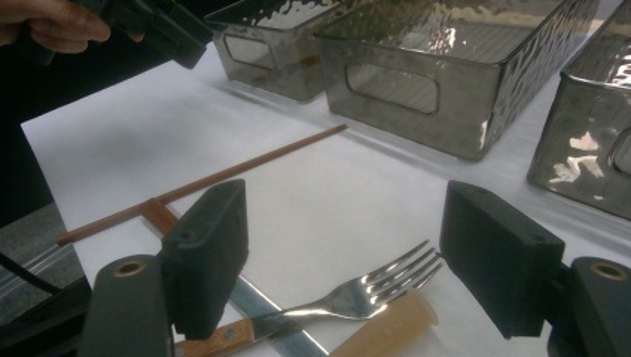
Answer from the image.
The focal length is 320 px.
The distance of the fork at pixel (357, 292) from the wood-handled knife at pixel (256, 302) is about 5.9 cm.
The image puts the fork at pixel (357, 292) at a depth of 17.9 cm.
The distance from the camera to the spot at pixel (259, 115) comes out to 34.0 cm.
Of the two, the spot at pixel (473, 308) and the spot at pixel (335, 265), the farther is the spot at pixel (335, 265).
